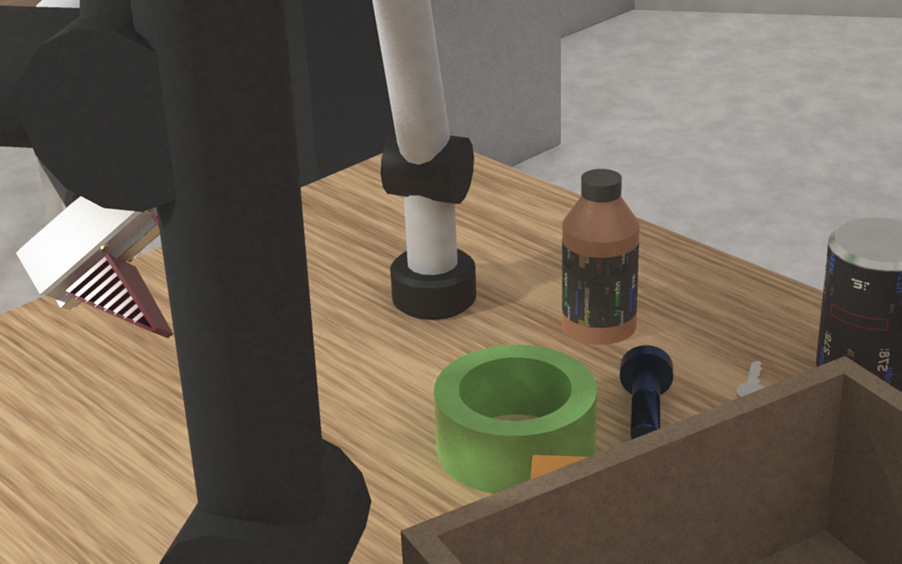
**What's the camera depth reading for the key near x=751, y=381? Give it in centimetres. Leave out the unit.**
106.1

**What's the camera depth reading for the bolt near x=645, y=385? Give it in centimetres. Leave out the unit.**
101.3

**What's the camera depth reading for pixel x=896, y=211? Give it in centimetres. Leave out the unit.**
261.3

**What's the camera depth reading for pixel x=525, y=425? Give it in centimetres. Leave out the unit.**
94.5

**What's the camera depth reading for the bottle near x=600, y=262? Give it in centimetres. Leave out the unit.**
108.0

